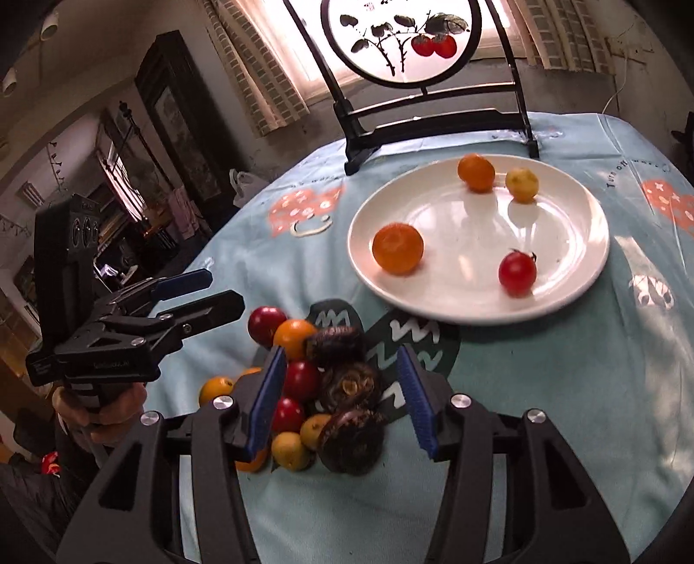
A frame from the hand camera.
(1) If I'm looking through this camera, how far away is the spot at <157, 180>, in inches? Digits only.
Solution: 69.5
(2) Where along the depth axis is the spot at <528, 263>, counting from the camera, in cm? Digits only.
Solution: 15.3
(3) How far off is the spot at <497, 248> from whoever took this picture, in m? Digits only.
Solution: 0.210
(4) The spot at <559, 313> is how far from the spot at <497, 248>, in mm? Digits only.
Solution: 86
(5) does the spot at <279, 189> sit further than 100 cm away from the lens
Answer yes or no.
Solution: No
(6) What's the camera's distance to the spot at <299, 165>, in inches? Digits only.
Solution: 26.3
